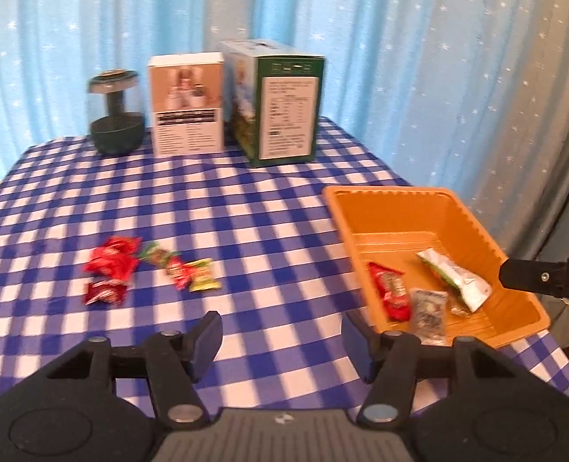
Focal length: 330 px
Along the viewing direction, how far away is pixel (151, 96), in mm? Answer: About 533mm.
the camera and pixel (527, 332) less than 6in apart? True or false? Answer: False.
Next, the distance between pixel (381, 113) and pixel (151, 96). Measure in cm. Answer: About 64.3cm.
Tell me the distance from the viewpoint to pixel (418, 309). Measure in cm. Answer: About 34.2cm.
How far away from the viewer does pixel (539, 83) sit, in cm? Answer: About 80.6cm.
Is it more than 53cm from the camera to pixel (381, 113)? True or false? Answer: True.
